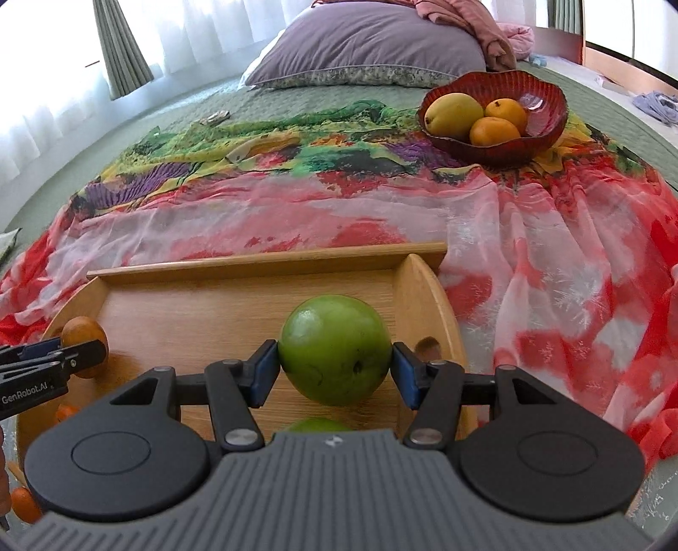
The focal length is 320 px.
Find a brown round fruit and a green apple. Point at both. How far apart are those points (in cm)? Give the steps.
Brown round fruit: at (81, 329), depth ~ 18.4 cm
Green apple: at (335, 341), depth ~ 11.6 cm
Difference in the image plane ~ 19.9 cm
Depth difference = 18.4 - 11.6 = 6.8 cm
Distance = sqrt(difference in the image plane**2 + depth difference**2) = sqrt(19.9**2 + 6.8**2) = 21.0 cm
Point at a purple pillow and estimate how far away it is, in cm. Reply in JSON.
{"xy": [344, 43], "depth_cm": 64.7}
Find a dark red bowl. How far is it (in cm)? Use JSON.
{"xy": [545, 102], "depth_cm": 31.3}
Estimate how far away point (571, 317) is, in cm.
18.1
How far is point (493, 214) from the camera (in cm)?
24.3
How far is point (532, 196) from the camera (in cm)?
26.7
